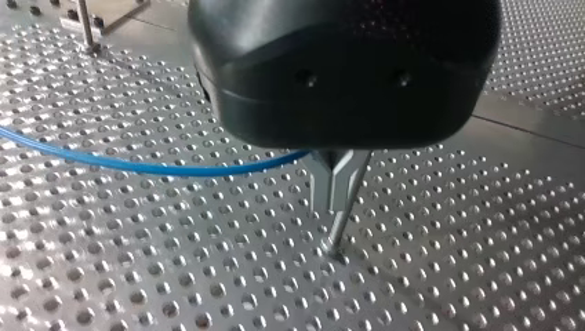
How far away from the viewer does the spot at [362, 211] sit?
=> 31.5 centimeters.
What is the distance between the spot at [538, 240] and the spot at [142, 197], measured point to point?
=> 29.6 centimeters.
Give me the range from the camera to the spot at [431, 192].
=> 34.2 centimeters.
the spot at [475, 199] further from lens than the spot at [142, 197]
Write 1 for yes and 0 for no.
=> 1
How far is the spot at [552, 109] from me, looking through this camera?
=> 46.9 centimeters.
